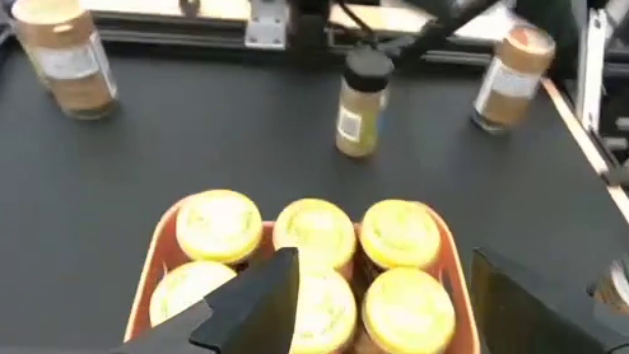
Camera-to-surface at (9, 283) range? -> 33.4 cm.
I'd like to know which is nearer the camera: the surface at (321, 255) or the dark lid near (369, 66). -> The surface at (321, 255).
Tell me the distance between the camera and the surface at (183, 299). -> 21.5 cm.
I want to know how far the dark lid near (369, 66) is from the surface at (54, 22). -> 28.3 cm.
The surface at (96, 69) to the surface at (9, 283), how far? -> 21.6 cm.
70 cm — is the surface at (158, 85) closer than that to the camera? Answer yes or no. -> Yes.
